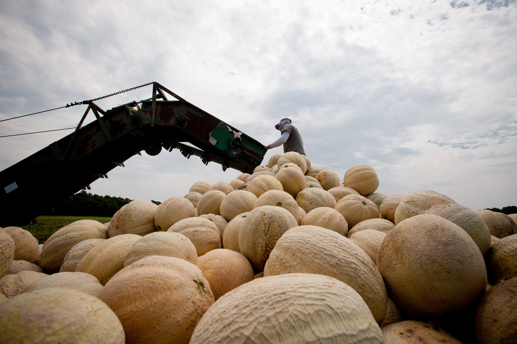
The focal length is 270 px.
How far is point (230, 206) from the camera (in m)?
2.636
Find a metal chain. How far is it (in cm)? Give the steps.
Pixel: (107, 95)
Edges: (65, 107), (152, 83)
Apparent size = sqrt((152 - 65)^2 + (107 - 83)^2) = 90 px
Real size ≈ 125.9 cm
Depth = focal length * real size / apparent size = 270 * 125.9 / 90 = 377.7 cm
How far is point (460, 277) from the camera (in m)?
1.510
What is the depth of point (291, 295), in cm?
140.0
